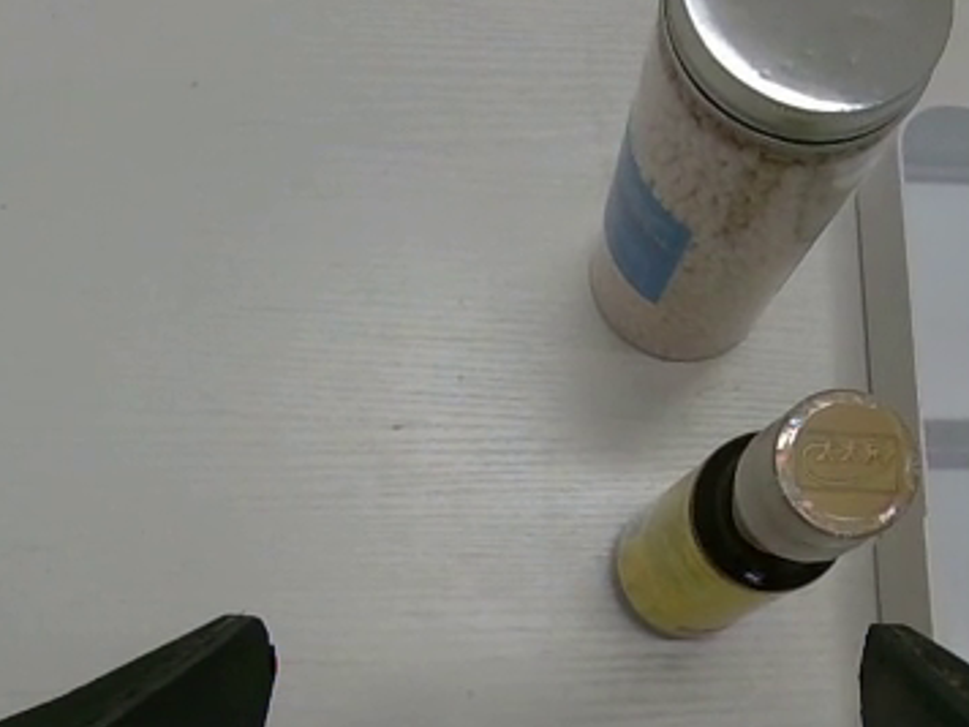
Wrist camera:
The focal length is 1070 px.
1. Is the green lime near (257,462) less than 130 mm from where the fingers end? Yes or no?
Green lime not visible.
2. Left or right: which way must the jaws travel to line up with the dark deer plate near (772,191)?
Not in view.
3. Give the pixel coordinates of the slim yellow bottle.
(782,515)
